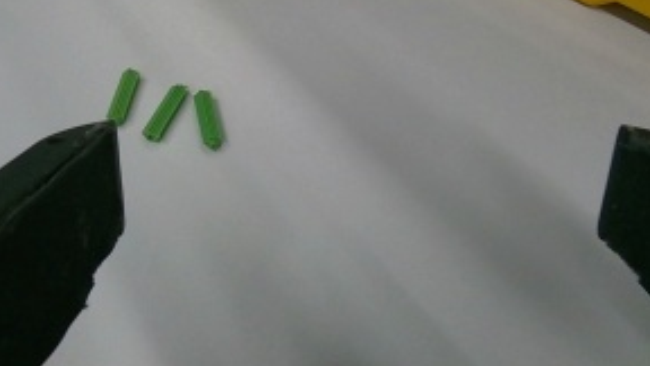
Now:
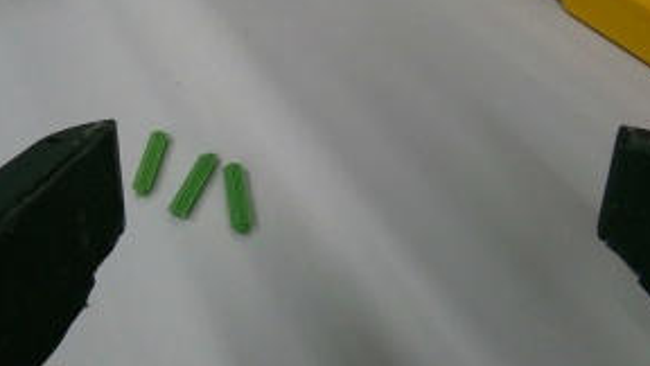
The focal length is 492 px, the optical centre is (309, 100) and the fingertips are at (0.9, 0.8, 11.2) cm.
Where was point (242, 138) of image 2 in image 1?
[211, 72]
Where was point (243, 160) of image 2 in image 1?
[212, 89]
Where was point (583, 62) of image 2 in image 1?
out of view
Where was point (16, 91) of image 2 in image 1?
out of view
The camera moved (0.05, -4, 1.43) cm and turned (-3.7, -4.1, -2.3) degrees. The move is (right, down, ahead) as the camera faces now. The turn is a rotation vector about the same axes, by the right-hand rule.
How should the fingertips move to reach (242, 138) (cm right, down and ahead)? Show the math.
In image 1: (211, 72)
Lens distortion: small
Corrected for the turn = (211, 72) rotated by (3.7, 4.1, 2.3) degrees = (249, 37)
Parallax in y = 37 - 138 = -101 px
Pixels from centre = 37 - 100 = -63 px
Depth = (focal length · move down - pixels from centre · move ahead) / parallax = (492 · (-4) - (-63) · 1.43) / (-101) = (-1968 - (-90.09)) / (-101) = -1877.91 / (-101) = 18.6 cm
Right of the camera = (x - centre x) · depth / focal length = (242 - 309) · 18.6 / 492 = -2.5 cm
Down from the camera = (y - centre y) · depth / focal length = (138 - 100) · 18.6 / 492 = 1.4 cm
Offset = (right, down, depth) - fingertips = (-2.5, 1.4, 18.6) - (0.9, 0.8, 11.2) = (-3.4, 0.6, 7.4) cm
Would the fingertips close on that exact spot? no
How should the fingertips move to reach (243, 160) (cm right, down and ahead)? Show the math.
In image 1: (212, 89)
Lens distortion: small
Corrected for the turn = (212, 89) rotated by (3.7, 4.1, 2.3) degrees = (249, 54)
Parallax in y = 54 - 160 = -106 px
Pixels from centre = 54 - 100 = -46 px
Depth = (focal length · move down - pixels from centre · move ahead) / parallax = (492 · (-4) - (-46) · 1.43) / (-106) = (-1968 - (-65.78)) / (-106) = -1902.22 / (-106) = 17.9 cm
Right of the camera = (x - centre x) · depth / focal length = (243 - 309) · 17.9 / 492 = -2.4 cm
Down from the camera = (y - centre y) · depth / focal length = (160 - 100) · 17.9 / 492 = 2.2 cm
Offset = (right, down, depth) - fingertips = (-2.4, 2.2, 17.9) - (0.9, 0.8, 11.2) = (-3.3, 1.4, 6.7) cm
Would the fingertips close on that exact spot? no
